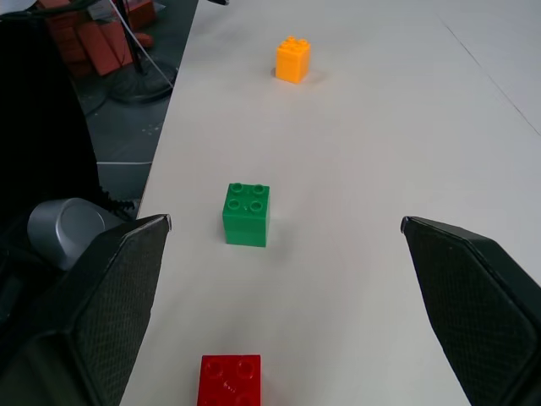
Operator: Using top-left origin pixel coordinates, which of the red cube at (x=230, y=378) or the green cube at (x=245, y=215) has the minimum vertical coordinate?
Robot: the green cube
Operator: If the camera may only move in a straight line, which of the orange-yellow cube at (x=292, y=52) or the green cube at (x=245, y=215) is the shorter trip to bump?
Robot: the green cube
